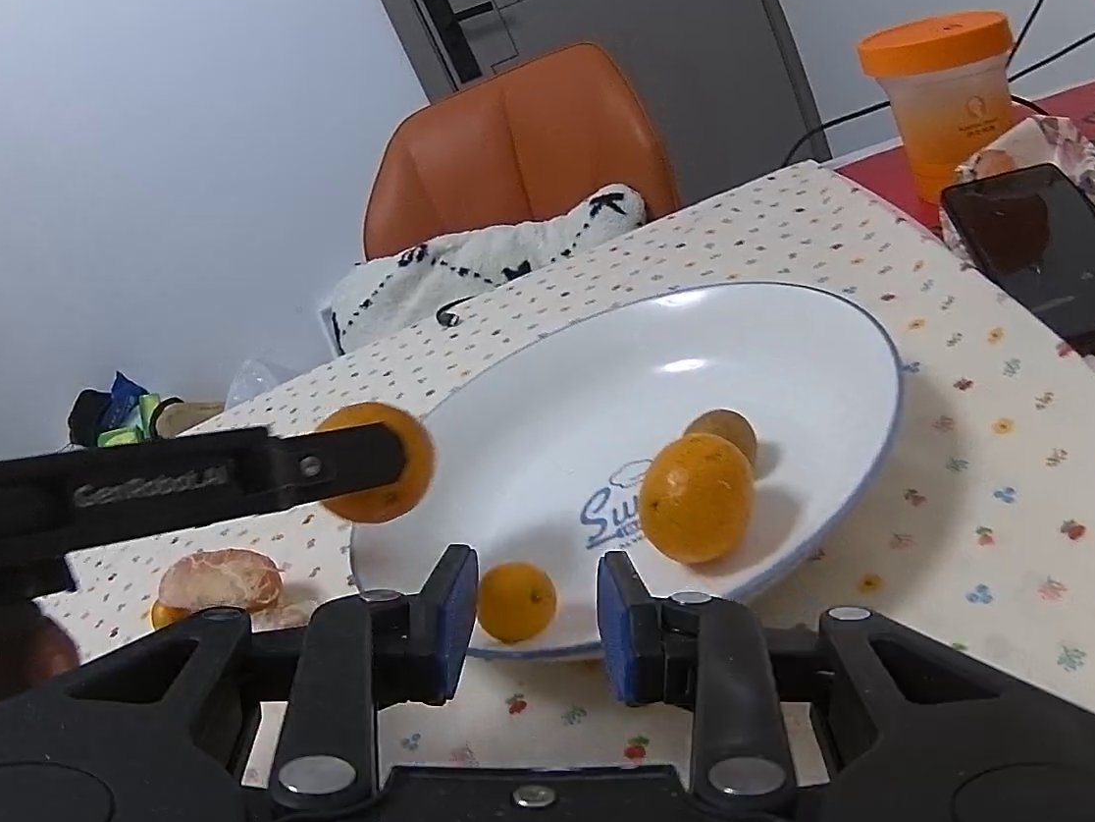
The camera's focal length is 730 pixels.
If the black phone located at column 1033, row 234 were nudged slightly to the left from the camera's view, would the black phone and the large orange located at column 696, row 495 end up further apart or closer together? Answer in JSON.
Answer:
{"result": "closer together"}
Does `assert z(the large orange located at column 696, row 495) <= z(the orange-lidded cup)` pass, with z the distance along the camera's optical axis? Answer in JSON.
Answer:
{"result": "yes"}
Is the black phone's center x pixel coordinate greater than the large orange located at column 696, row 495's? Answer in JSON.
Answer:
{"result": "yes"}
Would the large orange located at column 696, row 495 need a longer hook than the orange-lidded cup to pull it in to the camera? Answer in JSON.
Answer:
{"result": "no"}
